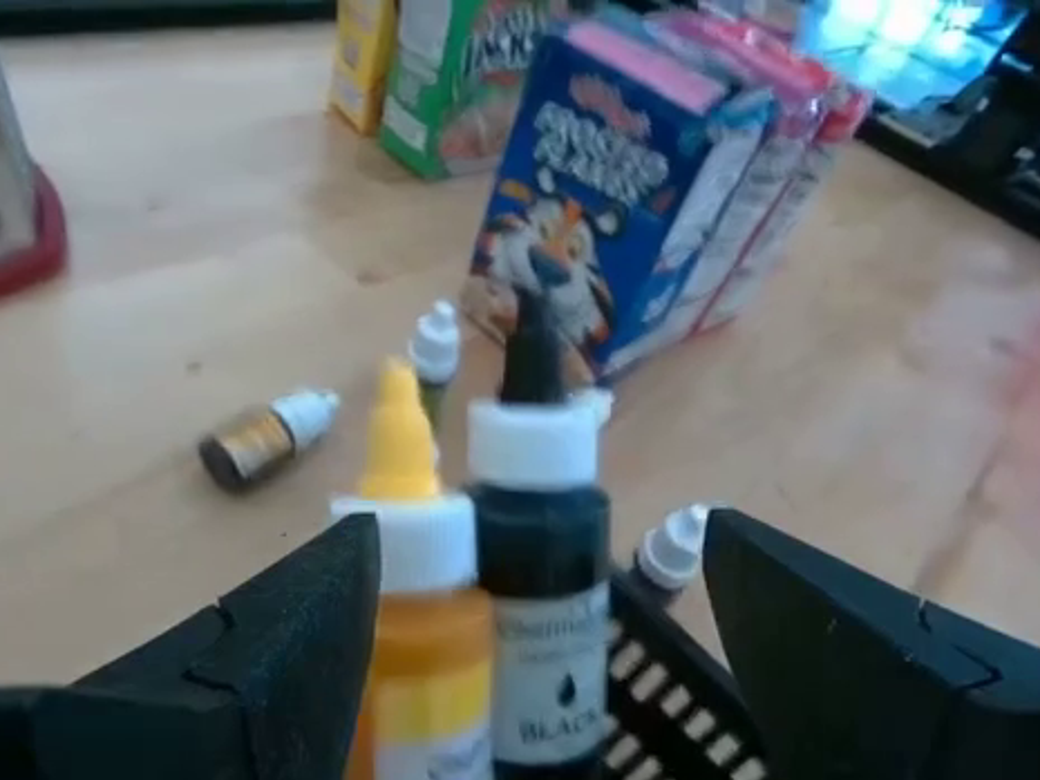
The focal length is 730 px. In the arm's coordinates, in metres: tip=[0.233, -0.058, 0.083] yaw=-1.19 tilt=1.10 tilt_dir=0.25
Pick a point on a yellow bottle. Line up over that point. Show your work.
Yellow bottle: pixel (410, 602)
Going straight down, the gripper lands at: (493, 614)
Gap right in the picture ≈ -0.016 m
Gap up in the picture ≈ -0.001 m
Picture right, in the arm's axes = (cos(yaw), sin(yaw)) = (cos(-1.19), sin(-1.19)) = (0.372, -0.928)
Picture up, in the arm's axes = (-sin(yaw), cos(yaw)) = (0.928, 0.372)
Move = gap right × picture right + gap up × picture up = -0.016 × (0.372, -0.928) + (-0.001) × (0.928, 0.372) = (-0.007, 0.014) m
Target = tip + move = (0.233, -0.058) + (-0.007, 0.014) = (0.226, -0.044) m
Distance to move = √((-0.007)² + 0.014²) = 0.016 m
Lined up before moving (within 0.02 m)? 0.016 < 0.02, so yes
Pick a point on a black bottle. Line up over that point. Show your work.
Black bottle: pixel (537, 584)
Going straight down, the gripper lands at: (493, 614)
Gap right in the picture ≈ 0.009 m
Gap up in the picture ≈ 0.008 m
Picture right, in the arm's axes = (cos(yaw), sin(yaw)) = (cos(-1.19), sin(-1.19)) = (0.372, -0.928)
Picture up, in the arm's axes = (-sin(yaw), cos(yaw)) = (0.928, 0.372)
Move = gap right × picture right + gap up × picture up = 0.009 × (0.372, -0.928) + 0.008 × (0.928, 0.372) = (0.011, -0.005) m
Target = tip + move = (0.233, -0.058) + (0.011, -0.005) = (0.244, -0.063) m
Distance to move = √(0.011² + (-0.005)²) = 0.012 m
Lined up before moving (within 0.02 m)? 0.012 < 0.02, so yes
